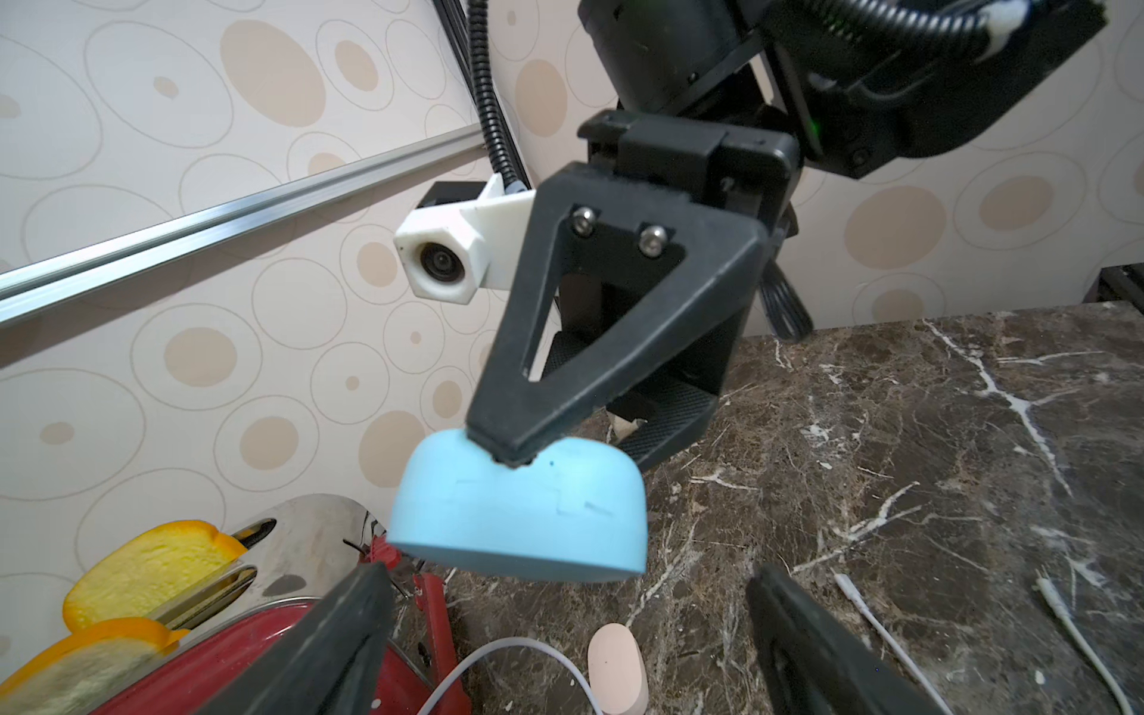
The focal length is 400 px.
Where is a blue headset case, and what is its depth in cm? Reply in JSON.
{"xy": [519, 521], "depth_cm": 8.0}
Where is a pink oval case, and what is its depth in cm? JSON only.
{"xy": [616, 667], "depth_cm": 29.7}
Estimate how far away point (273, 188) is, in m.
0.444
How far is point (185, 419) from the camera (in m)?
0.414
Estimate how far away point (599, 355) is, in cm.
9.0
